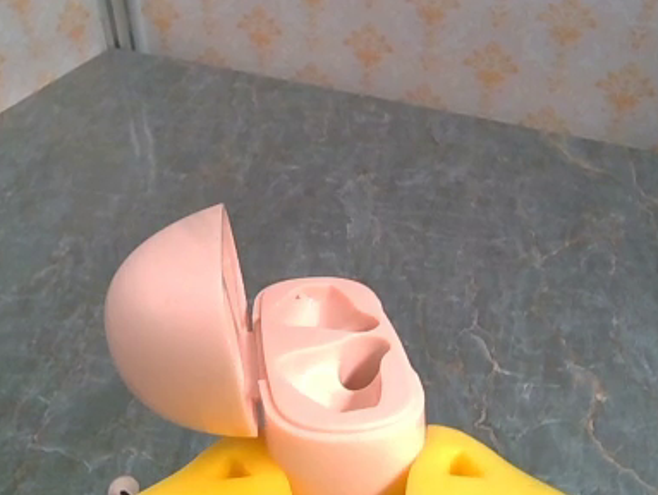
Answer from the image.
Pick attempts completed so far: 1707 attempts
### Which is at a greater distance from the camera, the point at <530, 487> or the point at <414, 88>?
The point at <414, 88>.

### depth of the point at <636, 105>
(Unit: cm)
69.1 centimeters.

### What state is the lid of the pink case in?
Open

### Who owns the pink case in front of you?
I can't tell from the photo

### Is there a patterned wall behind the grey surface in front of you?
Yes, there is

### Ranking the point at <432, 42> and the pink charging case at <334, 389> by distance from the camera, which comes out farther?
The point at <432, 42>.

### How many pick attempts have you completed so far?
1707 attempts

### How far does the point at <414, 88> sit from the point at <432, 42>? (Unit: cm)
6.1 centimeters.

